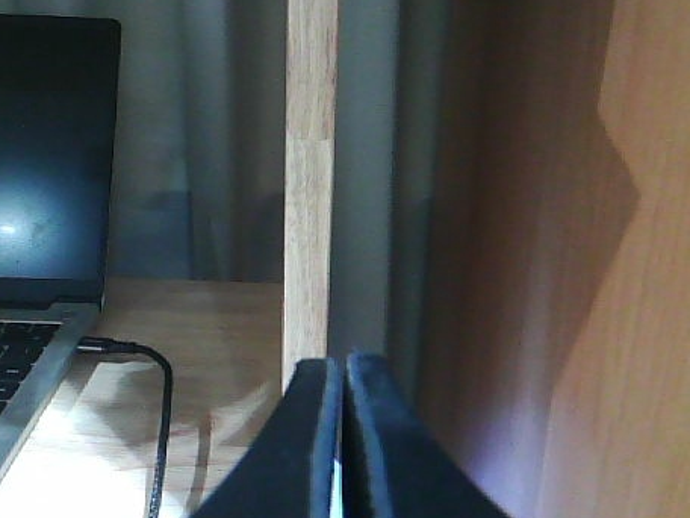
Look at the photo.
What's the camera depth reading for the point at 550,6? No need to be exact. The camera is 43 centimeters from the point at 550,6.
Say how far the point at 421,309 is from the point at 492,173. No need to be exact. It's about 25 centimeters.
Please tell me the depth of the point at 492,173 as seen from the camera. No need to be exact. The depth is 54 centimeters.
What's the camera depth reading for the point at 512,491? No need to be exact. Approximately 51 centimeters.
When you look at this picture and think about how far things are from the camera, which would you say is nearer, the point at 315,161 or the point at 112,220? The point at 315,161, by the look of it.
